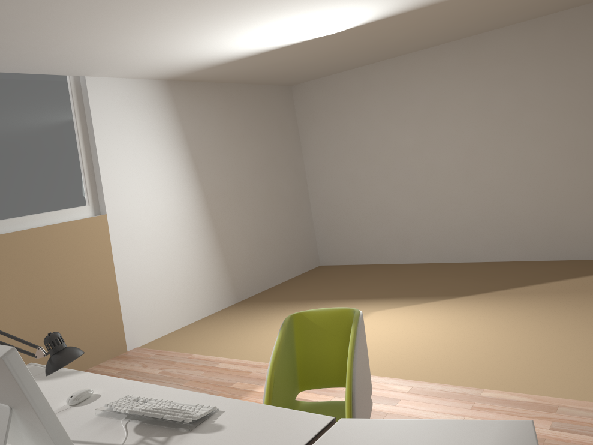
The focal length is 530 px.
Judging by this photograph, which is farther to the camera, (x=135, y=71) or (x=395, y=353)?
(x=135, y=71)

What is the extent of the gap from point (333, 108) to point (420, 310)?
3.30 m

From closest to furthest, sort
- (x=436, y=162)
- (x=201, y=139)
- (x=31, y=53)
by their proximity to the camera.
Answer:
(x=31, y=53) → (x=201, y=139) → (x=436, y=162)

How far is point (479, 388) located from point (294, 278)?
407cm

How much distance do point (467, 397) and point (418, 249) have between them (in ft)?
12.2

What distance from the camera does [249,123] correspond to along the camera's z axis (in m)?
6.69

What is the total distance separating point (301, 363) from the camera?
243 cm

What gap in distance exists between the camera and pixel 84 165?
16.2 ft

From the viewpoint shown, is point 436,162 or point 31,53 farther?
point 436,162

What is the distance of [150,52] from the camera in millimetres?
4375

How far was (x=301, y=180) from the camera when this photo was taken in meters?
7.52

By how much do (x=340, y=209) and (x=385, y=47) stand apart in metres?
2.43

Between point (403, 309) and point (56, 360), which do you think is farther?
point (403, 309)

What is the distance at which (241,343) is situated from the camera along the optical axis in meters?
4.84

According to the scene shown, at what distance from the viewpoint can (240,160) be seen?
6.53 m

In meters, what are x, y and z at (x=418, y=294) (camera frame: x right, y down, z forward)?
(1.23, 0.71, 5.46)

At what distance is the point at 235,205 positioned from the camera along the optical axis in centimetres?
641

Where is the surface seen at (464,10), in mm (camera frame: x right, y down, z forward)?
(1538, -1930, 4629)

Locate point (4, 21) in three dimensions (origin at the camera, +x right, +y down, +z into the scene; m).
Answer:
(-1.80, -1.23, 3.11)

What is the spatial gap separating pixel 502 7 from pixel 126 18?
11.2 feet

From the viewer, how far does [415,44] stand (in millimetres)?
5864

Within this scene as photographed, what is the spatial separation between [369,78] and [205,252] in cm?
305

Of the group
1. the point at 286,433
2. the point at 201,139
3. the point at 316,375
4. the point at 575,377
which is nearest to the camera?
the point at 286,433
